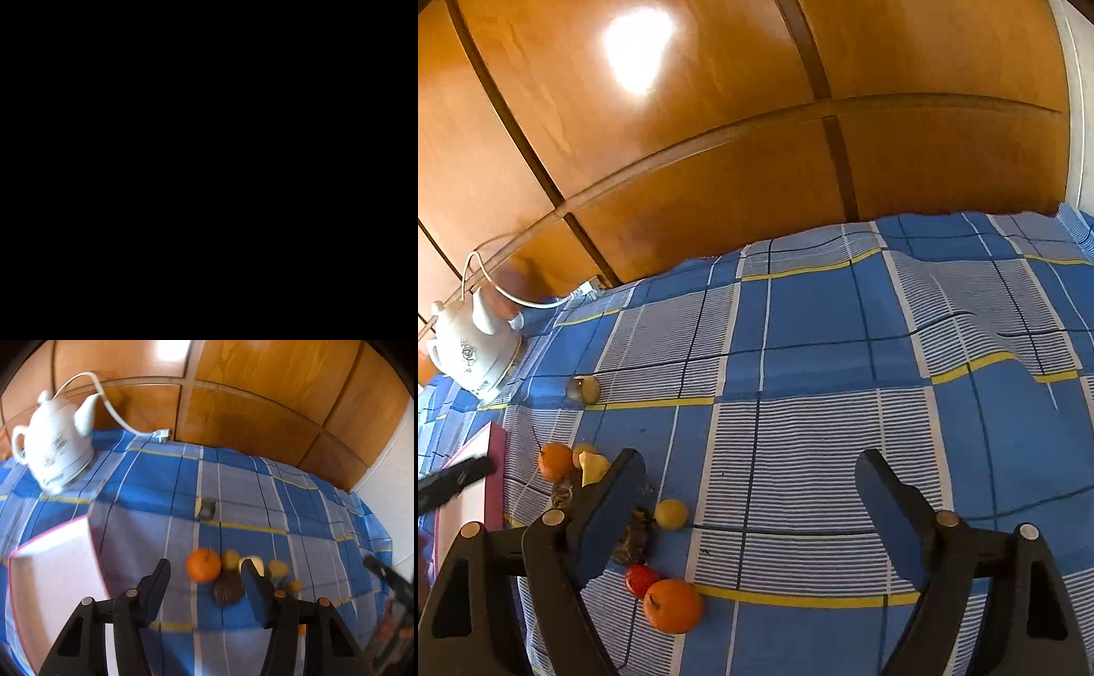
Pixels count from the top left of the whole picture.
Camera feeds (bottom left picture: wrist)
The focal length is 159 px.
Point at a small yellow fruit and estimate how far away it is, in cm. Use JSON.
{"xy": [230, 556], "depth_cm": 20.2}
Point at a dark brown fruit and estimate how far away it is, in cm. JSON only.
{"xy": [228, 592], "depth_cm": 17.2}
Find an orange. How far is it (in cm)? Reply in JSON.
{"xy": [203, 565], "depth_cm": 17.6}
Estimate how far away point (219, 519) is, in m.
0.25
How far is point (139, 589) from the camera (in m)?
0.07
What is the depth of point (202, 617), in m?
0.17
